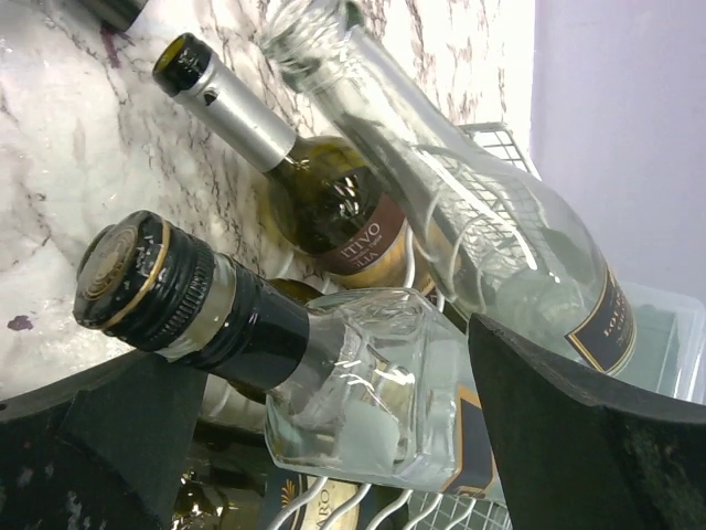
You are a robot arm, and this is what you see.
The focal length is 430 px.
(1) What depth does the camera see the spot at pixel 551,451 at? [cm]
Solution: 8.5 cm
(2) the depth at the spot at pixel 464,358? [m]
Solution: 0.167 m
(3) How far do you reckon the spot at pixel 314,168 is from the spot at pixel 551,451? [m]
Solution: 0.190 m
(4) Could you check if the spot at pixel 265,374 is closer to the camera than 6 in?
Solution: yes
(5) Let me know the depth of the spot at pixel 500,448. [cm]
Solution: 11.5 cm
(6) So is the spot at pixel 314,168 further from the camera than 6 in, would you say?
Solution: yes
